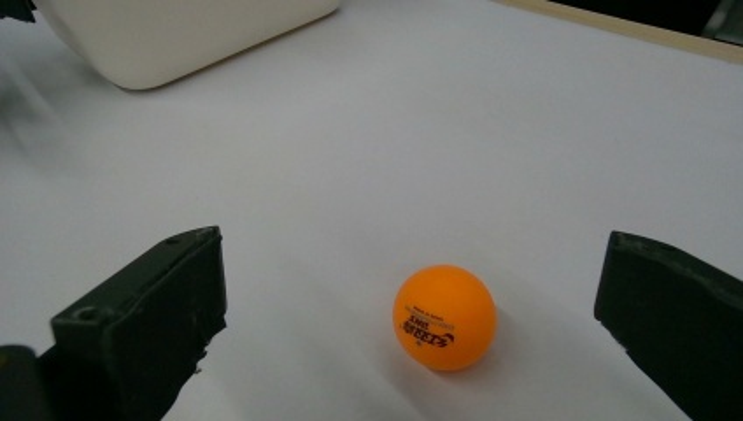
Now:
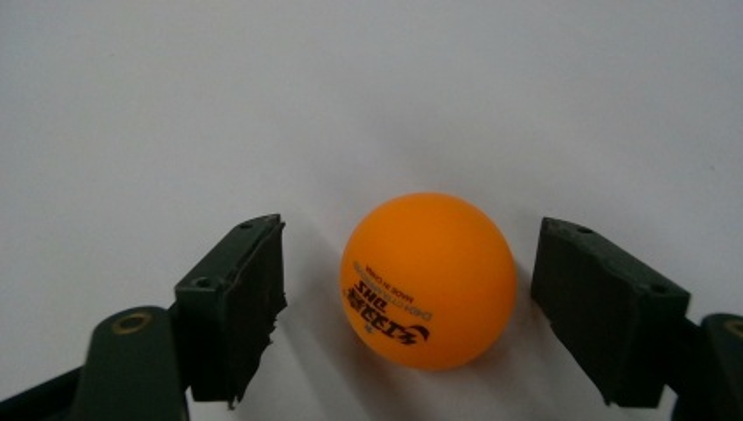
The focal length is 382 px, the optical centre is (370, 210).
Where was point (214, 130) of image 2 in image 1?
[281, 241]
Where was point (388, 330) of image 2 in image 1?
[430, 340]
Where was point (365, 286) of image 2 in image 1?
[414, 317]
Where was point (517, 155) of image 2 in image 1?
[484, 238]
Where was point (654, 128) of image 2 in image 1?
[565, 214]
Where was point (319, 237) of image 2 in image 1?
[367, 304]
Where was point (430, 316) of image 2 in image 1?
[453, 327]
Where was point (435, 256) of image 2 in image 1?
[450, 295]
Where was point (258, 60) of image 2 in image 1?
[302, 191]
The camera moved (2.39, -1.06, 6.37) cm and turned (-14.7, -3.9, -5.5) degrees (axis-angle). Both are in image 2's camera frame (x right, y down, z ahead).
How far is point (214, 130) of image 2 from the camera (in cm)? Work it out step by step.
Same point in image 1: (281, 241)
Lens distortion: small
Without the rotation = (281, 241) rotated by (14.7, 3.9, 5.5) degrees = (309, 135)
Parallax in x = 309 - 214 = 95 px
Pixels from centre = 309 - 370 = -61 px
Depth = (focal length · move right - pixels from centre · move ahead) / parallax = (382 · 2.39 - (-61) · 6.37) / 95 = (912.98 - (-388.57)) / 95 = 1301.55 / 95 = 13.7 cm
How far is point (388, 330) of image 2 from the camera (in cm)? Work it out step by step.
Same point in image 1: (430, 340)
Lens distortion: small
Without the rotation = (430, 340) rotated by (14.7, 3.9, 5.5) degrees = (445, 244)
Parallax in y = 244 - 330 = -86 px
Pixels from centre = 244 - 210 = 34 px
Depth = (focal length · move down - pixels from centre · move ahead) / parallax = (382 · (-1.06) - 34 · 6.37) / (-86) = (-404.92 - 216.58) / (-86) = -621.5 / (-86) = 7.2 cm
